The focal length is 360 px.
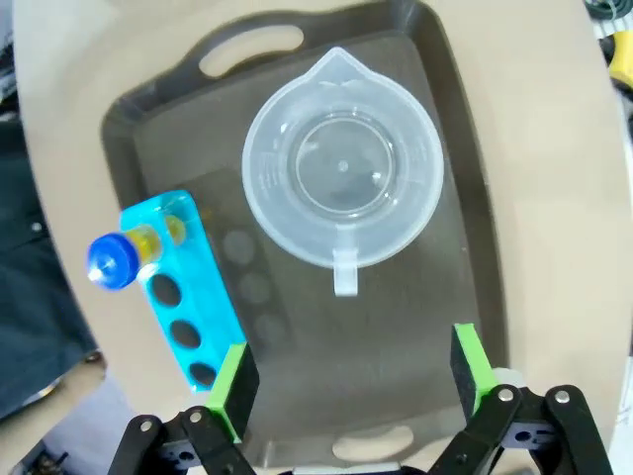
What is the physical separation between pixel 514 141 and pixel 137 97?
0.317 m

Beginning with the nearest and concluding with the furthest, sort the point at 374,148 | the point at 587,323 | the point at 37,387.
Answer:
the point at 374,148, the point at 587,323, the point at 37,387

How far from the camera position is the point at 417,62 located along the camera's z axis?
25.2cm

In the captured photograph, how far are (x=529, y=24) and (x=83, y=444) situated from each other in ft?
8.768

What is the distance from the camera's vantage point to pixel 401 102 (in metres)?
0.159

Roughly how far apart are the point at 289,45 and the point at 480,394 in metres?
0.265

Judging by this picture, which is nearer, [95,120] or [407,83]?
[407,83]

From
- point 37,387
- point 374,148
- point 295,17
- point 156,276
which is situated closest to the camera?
point 295,17

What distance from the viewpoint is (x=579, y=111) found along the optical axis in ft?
0.818

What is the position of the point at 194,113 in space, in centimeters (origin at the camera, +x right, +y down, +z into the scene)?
(-10.3, -10.8, 27.4)

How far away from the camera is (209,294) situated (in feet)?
0.913

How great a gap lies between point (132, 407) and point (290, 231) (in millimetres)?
347

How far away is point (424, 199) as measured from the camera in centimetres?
17.4

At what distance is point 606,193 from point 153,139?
0.424 m

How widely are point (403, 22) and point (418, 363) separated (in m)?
0.295

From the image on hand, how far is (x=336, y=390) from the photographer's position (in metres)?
0.326

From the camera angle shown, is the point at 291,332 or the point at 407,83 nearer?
the point at 407,83

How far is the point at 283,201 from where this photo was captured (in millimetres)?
197

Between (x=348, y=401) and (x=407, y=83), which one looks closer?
(x=407, y=83)

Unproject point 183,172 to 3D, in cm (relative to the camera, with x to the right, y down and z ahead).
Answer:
(-11.4, -6.0, 28.6)

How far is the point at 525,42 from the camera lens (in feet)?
0.787

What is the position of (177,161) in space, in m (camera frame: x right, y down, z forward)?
(-0.119, -0.069, 0.284)

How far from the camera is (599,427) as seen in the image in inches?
12.92
